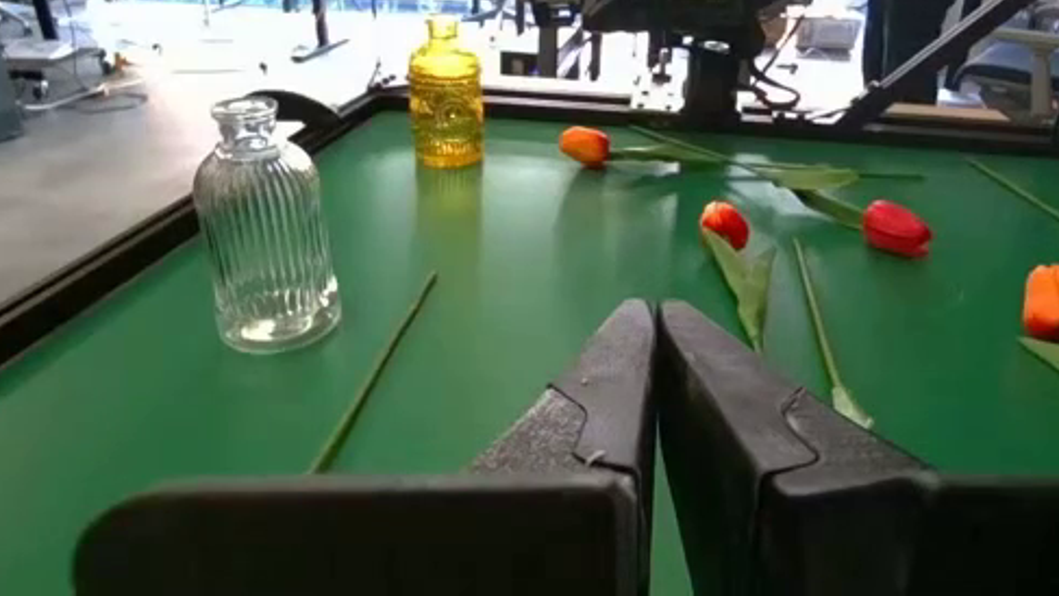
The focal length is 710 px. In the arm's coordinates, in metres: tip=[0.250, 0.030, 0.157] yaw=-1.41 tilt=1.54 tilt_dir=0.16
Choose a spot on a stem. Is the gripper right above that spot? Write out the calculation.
Stem: pixel (327, 455)
Spot straight below the gripper: below the picture
Offset right in the picture ≈ -0.118 m
Offset up in the picture ≈ 0.150 m
Picture right, in the arm's axes = (cos(yaw), sin(yaw)) = (cos(-1.41), sin(-1.41)) = (0.160, -0.987)
Picture up, in the arm's axes = (-sin(yaw), cos(yaw)) = (0.987, 0.160)
Move = offset right × picture right + offset up × picture up = -0.118 × (0.160, -0.987) + 0.150 × (0.987, 0.160) = (0.129, 0.140) m
Target = tip + move = (0.250, 0.030) + (0.129, 0.140) = (0.379, 0.170) m
Length of the move = √(0.129² + 0.140²) = 0.190 m
Lined up (within 0.02 m)? 0.190 ≥ 0.02, so no
